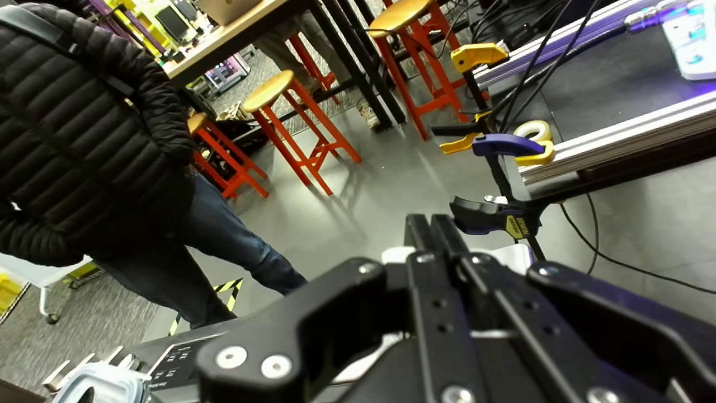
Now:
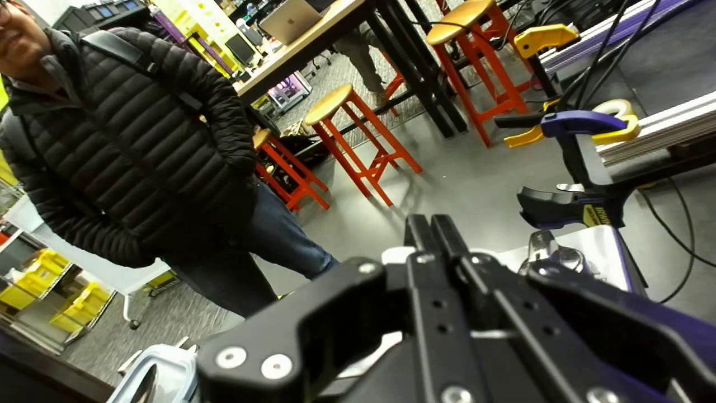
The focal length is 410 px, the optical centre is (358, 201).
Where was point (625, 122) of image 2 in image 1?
[543, 147]
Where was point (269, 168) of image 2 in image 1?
[205, 153]
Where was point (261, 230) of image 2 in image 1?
[199, 221]
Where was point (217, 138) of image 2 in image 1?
[151, 126]
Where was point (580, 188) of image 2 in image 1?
[504, 200]
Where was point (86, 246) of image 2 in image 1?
[1, 246]
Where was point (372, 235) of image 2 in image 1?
[312, 224]
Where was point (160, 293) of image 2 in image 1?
[82, 284]
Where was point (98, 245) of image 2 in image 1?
[15, 245]
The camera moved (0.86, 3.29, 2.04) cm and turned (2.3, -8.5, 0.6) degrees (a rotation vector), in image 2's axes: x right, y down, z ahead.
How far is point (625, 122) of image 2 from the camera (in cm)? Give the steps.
Match in image 1: (543, 147)
Lens distortion: small
With the camera's turn undone = (543, 147) rotated by (-2.3, 8.5, -0.6) degrees = (620, 157)
Shift in y = 157 − 122 = 35 px
Pixels from centre = 157 − 201 = -44 px
Depth = (focal length × move down − pixels from centre × move ahead) ÷ shift = (410 × 3.29 − (-44) × 2.04) ÷ 35 = (1348.9 − (-89.76)) ÷ 35 = 1438.66 ÷ 35 = 41.1 cm
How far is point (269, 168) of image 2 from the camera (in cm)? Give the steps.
Match in image 1: (205, 153)
Lens distortion: small
With the camera's turn undone = (205, 153) rotated by (-2.3, 8.5, -0.6) degrees = (271, 173)
Shift in y = 173 − 168 = 5 px, too small to triangulate
Estimated depth ≈ 326.3 cm
